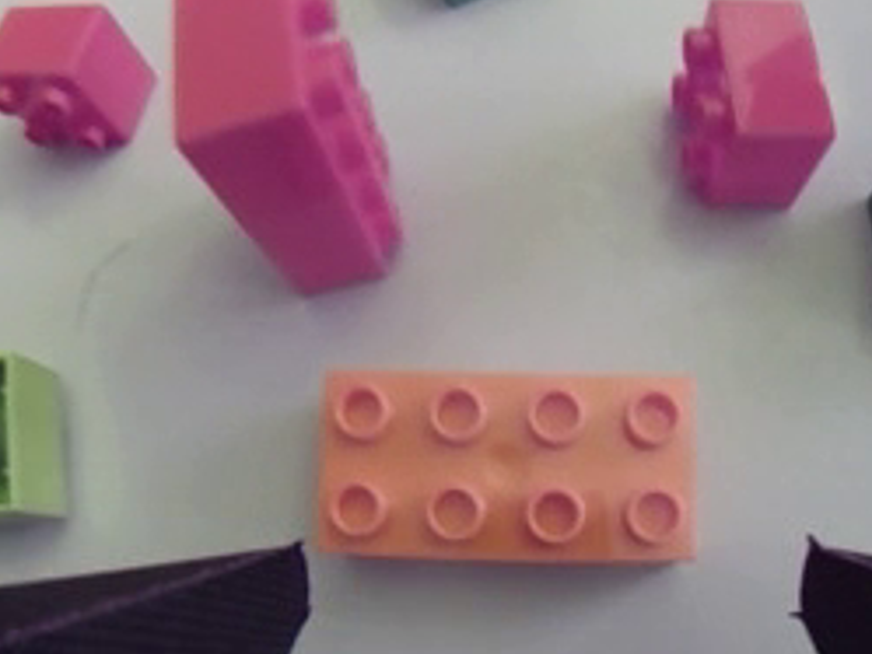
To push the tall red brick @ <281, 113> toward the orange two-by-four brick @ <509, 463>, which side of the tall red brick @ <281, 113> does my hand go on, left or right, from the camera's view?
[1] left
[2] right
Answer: 1
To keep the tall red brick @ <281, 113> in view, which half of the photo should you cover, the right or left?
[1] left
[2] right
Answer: 2
